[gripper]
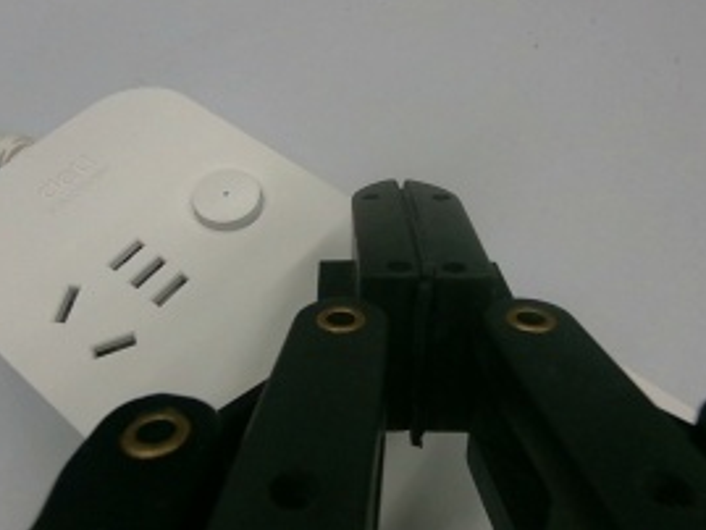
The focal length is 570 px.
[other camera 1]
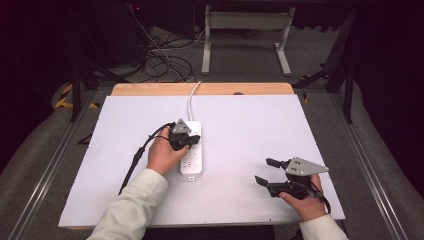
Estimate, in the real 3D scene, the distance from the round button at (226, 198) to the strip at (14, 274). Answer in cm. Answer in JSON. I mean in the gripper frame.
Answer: {"value_cm": 4.4}
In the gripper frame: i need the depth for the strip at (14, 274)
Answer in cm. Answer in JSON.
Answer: {"value_cm": 11.1}
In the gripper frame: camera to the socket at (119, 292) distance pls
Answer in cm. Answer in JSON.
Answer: {"value_cm": 10.9}
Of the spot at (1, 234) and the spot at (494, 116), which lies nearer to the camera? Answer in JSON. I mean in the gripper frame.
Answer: {"value": "spot at (1, 234)"}
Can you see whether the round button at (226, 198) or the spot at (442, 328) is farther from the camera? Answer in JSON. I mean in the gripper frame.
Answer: {"value": "round button at (226, 198)"}
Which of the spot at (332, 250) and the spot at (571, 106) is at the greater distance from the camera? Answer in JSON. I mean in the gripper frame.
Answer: {"value": "spot at (571, 106)"}
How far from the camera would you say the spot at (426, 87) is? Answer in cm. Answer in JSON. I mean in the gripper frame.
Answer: {"value_cm": 18.4}
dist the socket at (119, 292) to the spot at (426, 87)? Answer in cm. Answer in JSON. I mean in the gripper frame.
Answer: {"value_cm": 11.9}
